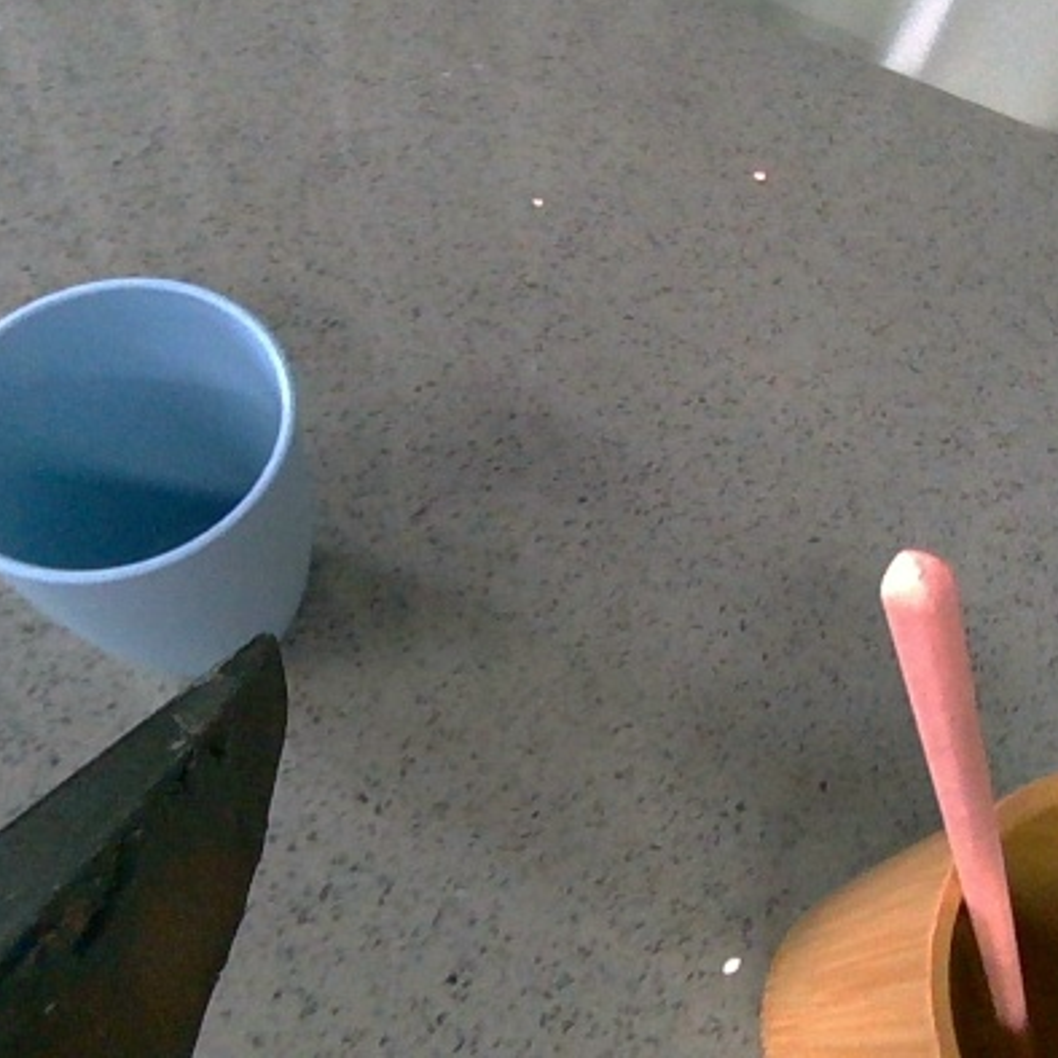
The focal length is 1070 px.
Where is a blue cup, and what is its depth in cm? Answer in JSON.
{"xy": [108, 452], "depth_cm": 28.1}
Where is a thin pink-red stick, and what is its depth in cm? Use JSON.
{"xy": [919, 589], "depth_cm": 12.7}
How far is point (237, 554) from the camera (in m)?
0.23
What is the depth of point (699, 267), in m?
0.41
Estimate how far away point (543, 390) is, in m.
0.37
